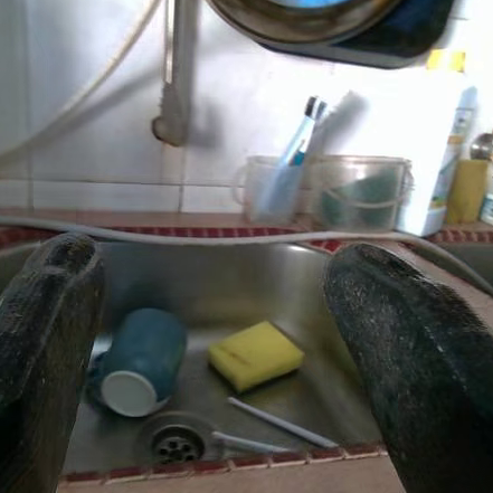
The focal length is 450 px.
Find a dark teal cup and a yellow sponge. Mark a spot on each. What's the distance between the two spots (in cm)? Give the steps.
Dark teal cup: at (139, 359), depth ≈ 42.8 cm
Yellow sponge: at (255, 353), depth ≈ 51.4 cm
Difference across the image ≈ 12.6 cm
Depth difference = 51.4 - 42.8 = 8.6 cm
Straight-line distance = √(difference across the image² + depth difference²) = √(12.6² + 8.6²) = 15.3 cm
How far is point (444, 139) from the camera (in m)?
0.524
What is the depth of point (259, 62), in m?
0.550
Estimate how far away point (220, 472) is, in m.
0.204
